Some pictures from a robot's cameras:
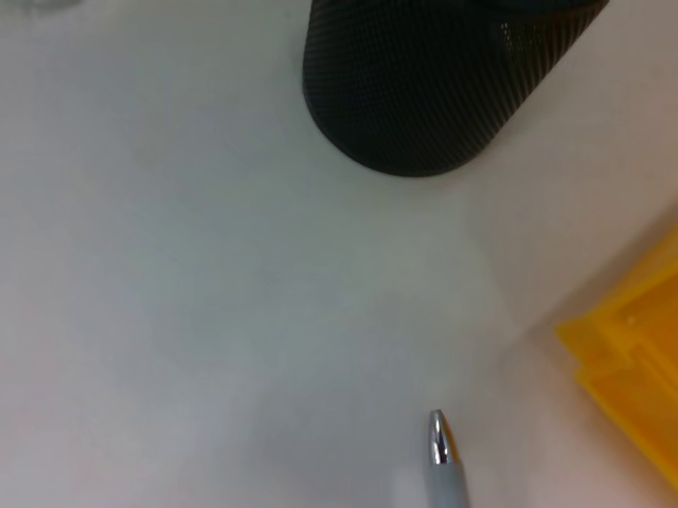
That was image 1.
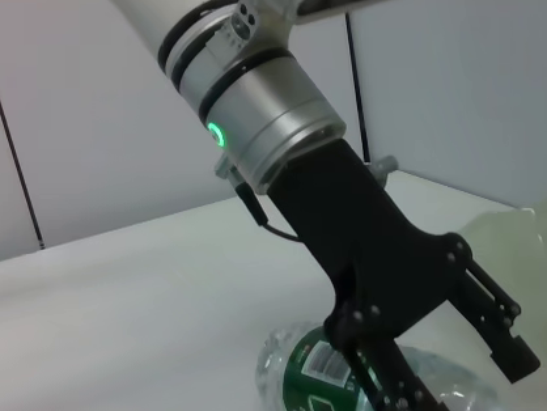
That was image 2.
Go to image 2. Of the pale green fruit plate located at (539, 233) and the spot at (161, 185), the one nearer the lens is the pale green fruit plate located at (539, 233).
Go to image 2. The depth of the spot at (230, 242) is 81cm.
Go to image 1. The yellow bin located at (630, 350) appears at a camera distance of 17cm.
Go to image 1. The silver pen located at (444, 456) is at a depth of 21cm.
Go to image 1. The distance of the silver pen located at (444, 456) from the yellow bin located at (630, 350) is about 7cm.
